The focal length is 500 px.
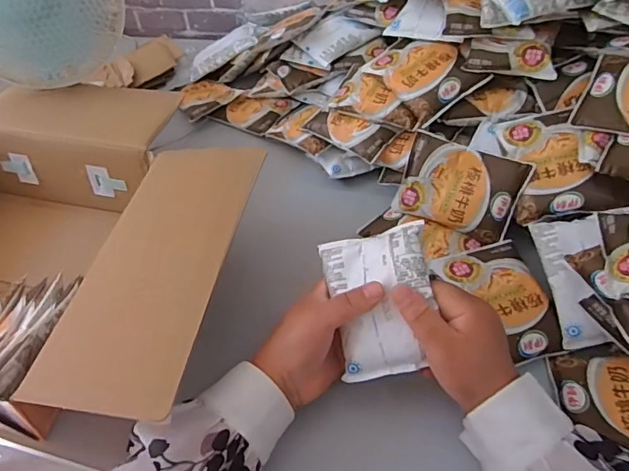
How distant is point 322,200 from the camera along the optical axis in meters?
0.706

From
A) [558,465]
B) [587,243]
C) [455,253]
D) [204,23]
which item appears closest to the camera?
[558,465]

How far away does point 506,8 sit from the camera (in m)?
0.526

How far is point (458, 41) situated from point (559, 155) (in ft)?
0.587

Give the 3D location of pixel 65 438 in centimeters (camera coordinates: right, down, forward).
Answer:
(-24.1, 19.8, 46.6)

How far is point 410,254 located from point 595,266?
17.4 centimetres

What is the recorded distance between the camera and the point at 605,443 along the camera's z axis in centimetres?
37.6

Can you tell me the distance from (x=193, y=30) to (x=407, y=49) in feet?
1.828

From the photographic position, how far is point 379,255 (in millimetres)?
438

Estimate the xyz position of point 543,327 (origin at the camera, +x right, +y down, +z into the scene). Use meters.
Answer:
(0.220, 0.089, 0.492)

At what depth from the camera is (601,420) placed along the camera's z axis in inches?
16.86

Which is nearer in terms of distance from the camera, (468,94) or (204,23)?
(468,94)

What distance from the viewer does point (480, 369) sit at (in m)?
0.387

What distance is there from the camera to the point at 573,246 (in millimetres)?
500

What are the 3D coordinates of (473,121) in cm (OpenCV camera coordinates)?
(18.9, -13.6, 60.4)

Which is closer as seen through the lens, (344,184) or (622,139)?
(622,139)

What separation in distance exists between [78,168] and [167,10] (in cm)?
52.9

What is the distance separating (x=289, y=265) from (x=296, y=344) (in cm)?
31.5

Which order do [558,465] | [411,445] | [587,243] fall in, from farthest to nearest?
[587,243] → [411,445] → [558,465]

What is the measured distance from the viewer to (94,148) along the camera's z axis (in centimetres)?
59.7

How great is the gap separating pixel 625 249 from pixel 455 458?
22.8cm

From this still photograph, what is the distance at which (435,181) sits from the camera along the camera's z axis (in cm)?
57.3
